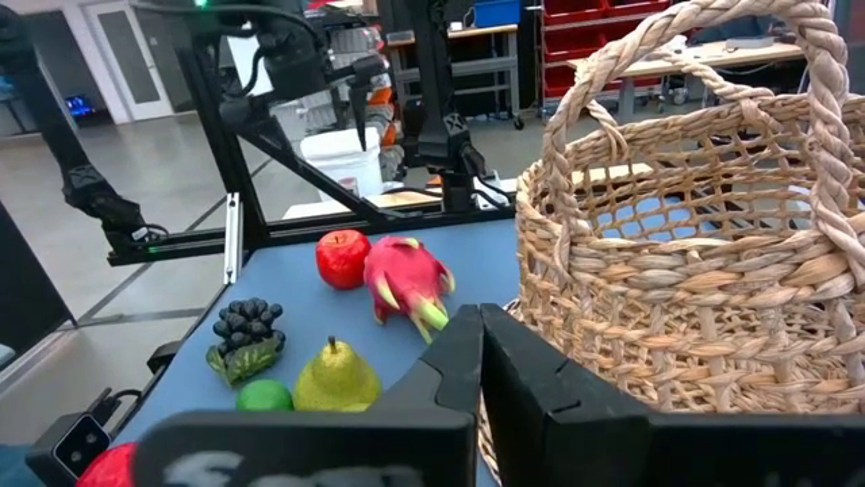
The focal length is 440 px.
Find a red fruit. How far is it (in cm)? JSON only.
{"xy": [343, 245], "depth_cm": 57.9}
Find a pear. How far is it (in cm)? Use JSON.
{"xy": [338, 386], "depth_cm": 35.4}
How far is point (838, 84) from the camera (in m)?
0.159
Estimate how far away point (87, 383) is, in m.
1.802
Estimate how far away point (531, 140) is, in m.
3.837
